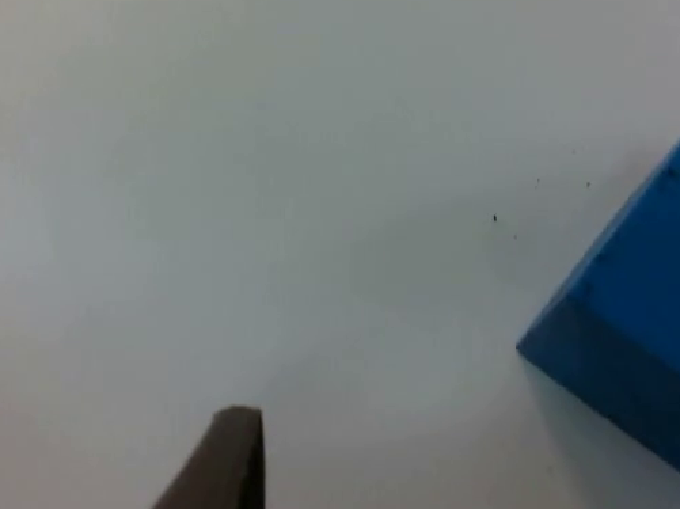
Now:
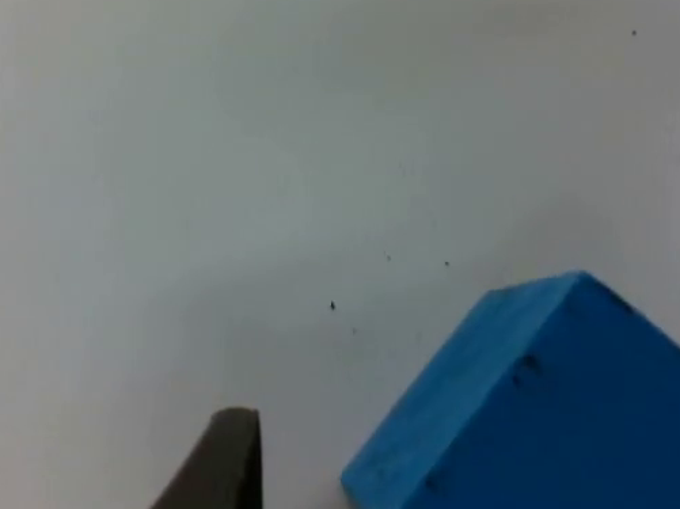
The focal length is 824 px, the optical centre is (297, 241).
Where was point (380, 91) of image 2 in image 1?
[498, 37]
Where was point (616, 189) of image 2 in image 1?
out of view
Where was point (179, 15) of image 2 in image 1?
out of view
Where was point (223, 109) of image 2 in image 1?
[377, 54]
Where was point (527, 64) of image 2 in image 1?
[614, 13]
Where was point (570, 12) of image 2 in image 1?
out of view
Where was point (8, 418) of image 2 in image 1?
[226, 271]
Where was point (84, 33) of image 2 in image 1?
[272, 9]
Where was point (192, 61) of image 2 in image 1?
[352, 23]
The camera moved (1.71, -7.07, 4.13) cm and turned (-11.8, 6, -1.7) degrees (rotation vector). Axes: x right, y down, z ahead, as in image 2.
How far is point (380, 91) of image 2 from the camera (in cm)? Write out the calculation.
Match in image 1: (498, 37)
Lens distortion: small
With the camera's turn undone = (498, 37) rotated by (11.8, -6, 1.7) degrees = (429, -144)
Parallax in y = -144 - 91 = -235 px
Pixels from centre = -144 - 241 = -385 px
Depth = (focal length * move down - pixels from centre * move ahead) / parallax = (824 * (-7.07) - (-385) * 4.13) / (-235) = (-5825.68 - (-1590.05)) / (-235) = -4235.63 / (-235) = 18.0 cm
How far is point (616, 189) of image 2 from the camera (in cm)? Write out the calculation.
Match in image 1: out of view, so can't triangulate
Depth ~ 18.2 cm
